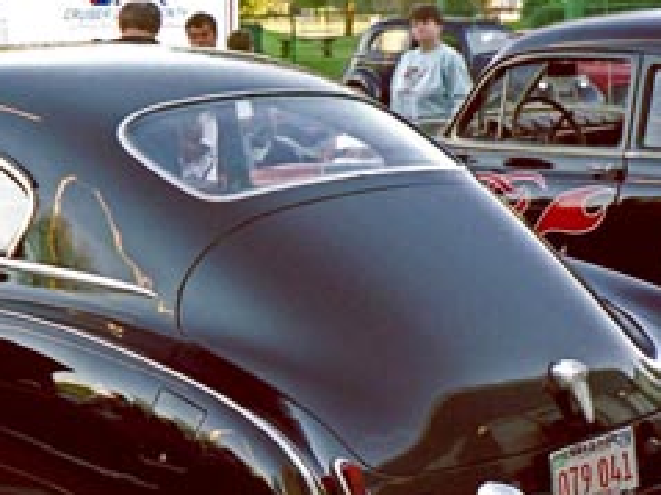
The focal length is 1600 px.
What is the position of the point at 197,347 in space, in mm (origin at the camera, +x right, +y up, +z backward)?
(-340, -255, -4069)

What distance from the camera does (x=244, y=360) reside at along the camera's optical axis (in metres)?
4.01

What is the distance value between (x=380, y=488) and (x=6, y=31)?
1953cm

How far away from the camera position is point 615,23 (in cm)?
779

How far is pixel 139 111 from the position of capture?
4726 millimetres

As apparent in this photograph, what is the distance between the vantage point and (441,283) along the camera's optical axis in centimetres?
437

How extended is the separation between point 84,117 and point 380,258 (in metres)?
1.00

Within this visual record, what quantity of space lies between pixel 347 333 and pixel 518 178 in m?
3.87

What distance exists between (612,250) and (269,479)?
3946 mm

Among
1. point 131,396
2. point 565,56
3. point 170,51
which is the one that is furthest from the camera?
point 565,56

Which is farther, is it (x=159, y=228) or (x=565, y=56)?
(x=565, y=56)

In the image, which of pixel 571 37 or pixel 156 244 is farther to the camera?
pixel 571 37

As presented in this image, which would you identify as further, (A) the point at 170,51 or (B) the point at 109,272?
(A) the point at 170,51

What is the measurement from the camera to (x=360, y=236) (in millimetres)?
4452

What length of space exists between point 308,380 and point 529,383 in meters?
0.61

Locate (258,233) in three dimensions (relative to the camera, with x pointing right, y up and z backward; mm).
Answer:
(-196, 37, -4335)

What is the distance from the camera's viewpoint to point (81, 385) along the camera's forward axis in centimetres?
410

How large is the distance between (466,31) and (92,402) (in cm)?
2054

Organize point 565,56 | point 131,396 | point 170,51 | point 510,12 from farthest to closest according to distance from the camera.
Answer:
1. point 510,12
2. point 565,56
3. point 170,51
4. point 131,396

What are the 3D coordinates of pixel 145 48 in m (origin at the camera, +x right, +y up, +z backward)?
(-0.63, 0.68, -5.44)

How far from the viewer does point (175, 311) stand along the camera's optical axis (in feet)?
13.7

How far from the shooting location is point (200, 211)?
439 cm

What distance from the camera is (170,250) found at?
14.1 ft
